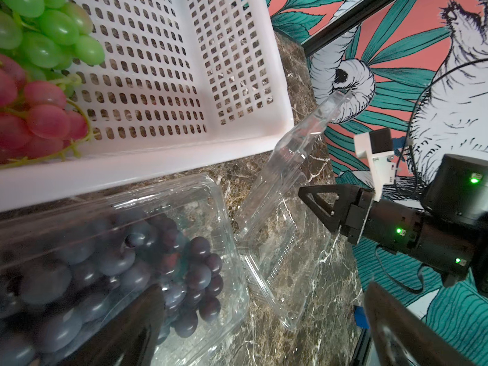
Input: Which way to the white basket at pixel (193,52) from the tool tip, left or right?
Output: Pretty sure it's left.
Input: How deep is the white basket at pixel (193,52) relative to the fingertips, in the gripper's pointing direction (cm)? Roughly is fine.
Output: 25 centimetres along the approach axis.
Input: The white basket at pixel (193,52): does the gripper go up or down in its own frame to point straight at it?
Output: Go up.
